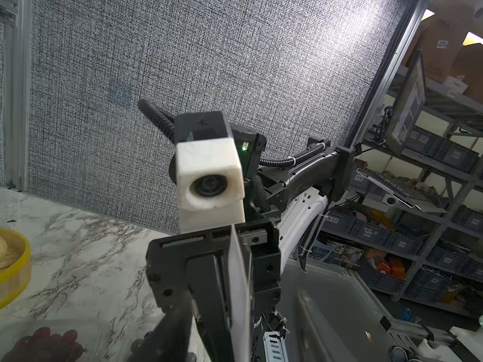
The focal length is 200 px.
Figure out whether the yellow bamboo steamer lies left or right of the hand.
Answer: left
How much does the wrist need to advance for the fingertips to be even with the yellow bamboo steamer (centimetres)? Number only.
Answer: 15.7
